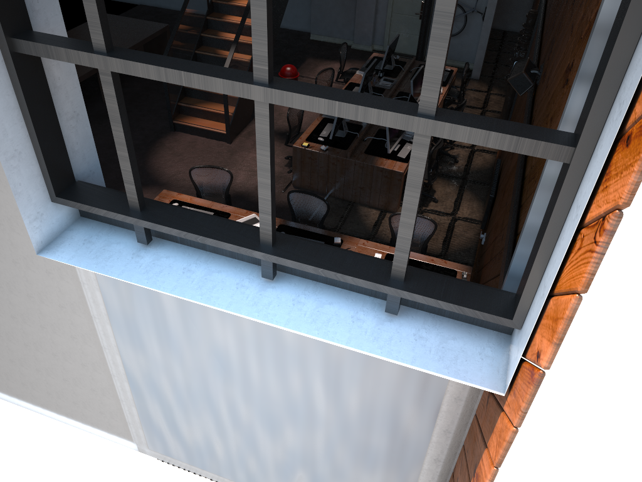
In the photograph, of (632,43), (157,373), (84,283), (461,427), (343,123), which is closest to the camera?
(632,43)

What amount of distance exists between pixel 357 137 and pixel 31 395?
18.6ft

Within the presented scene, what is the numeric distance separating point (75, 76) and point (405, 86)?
8.20 meters

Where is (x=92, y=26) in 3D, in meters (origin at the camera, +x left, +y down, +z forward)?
(0.89, -0.84, 2.16)

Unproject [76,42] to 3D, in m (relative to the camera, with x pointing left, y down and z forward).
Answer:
(1.01, -0.82, 2.29)

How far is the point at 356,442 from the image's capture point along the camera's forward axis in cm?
397

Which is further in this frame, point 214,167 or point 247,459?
point 214,167

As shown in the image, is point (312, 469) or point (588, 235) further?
point (312, 469)

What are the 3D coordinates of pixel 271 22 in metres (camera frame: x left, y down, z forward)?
(0.17, -0.76, 1.95)

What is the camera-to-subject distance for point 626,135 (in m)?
1.46

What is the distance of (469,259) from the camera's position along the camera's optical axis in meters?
7.73

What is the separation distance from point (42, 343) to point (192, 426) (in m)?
1.44

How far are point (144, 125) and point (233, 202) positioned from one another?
2.96m

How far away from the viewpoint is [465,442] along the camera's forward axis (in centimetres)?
346

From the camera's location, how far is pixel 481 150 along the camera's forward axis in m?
10.0

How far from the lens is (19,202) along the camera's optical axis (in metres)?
2.63

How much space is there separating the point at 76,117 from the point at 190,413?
2.67 meters

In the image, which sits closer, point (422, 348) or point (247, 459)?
point (422, 348)

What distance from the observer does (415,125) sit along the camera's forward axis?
1.93 meters

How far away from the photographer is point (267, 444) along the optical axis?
4.43m

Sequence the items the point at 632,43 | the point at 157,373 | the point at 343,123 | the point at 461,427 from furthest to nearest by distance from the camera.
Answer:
the point at 343,123 > the point at 157,373 > the point at 461,427 > the point at 632,43

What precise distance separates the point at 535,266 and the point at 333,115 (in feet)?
3.08

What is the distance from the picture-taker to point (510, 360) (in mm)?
2362
